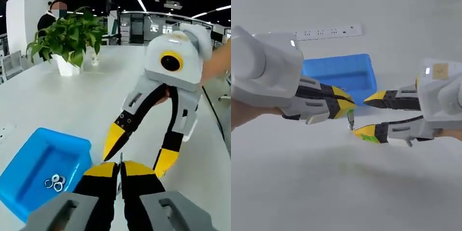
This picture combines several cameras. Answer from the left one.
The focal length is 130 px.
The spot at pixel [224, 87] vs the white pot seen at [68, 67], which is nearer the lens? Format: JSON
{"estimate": "white pot seen at [68, 67]"}
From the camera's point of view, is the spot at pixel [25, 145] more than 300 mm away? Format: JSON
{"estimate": false}
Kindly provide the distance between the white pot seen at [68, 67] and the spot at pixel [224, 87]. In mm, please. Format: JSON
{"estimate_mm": 3444}
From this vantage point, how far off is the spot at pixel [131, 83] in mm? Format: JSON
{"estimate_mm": 503}
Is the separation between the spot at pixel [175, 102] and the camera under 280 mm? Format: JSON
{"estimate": true}
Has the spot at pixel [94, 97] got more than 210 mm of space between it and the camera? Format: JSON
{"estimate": true}
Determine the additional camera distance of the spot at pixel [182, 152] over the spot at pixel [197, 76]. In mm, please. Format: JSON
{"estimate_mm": 110}
